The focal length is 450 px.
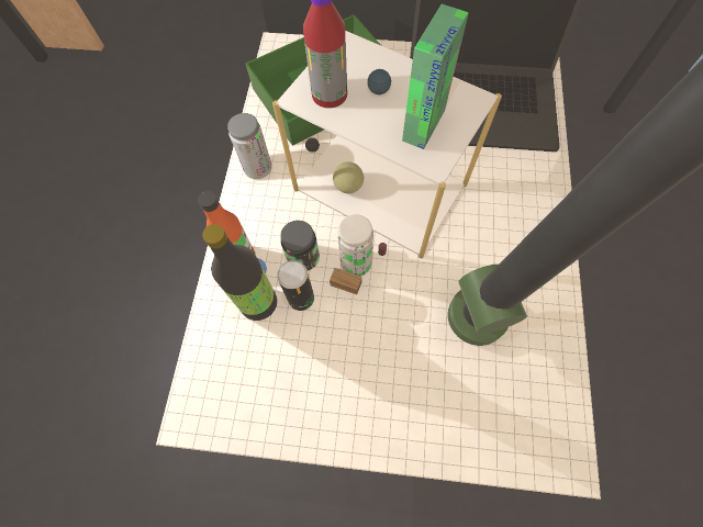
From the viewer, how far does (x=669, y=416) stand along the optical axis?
1.532 metres

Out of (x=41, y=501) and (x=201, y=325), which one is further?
(x=41, y=501)

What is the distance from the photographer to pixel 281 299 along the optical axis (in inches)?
35.66

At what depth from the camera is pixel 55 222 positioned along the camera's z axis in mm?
1874

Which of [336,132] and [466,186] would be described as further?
[466,186]

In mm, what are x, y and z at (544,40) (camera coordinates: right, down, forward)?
(449, -520, 1054)

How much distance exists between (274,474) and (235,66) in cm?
182.4

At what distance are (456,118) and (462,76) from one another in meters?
0.443

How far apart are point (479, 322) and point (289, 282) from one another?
1.069 ft

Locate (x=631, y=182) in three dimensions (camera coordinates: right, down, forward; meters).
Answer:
(0.267, -0.077, 0.432)

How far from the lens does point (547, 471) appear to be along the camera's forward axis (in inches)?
30.48

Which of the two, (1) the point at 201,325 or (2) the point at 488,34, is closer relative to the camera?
(1) the point at 201,325

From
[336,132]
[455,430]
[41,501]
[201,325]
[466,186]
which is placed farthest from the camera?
[41,501]

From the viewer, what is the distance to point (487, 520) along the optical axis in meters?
1.421

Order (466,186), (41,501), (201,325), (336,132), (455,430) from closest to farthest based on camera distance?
(336,132) → (455,430) → (201,325) → (466,186) → (41,501)

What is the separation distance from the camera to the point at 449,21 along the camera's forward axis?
0.576 meters

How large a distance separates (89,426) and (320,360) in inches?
45.46

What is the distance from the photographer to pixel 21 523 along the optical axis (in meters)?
1.442

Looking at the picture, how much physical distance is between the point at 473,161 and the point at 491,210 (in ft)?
0.397

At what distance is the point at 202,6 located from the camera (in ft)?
7.778

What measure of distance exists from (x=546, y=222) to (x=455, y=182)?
0.457 m

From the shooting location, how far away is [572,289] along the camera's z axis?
2.962 feet

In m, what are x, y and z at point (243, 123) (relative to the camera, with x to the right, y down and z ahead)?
(-0.214, -0.276, 0.894)
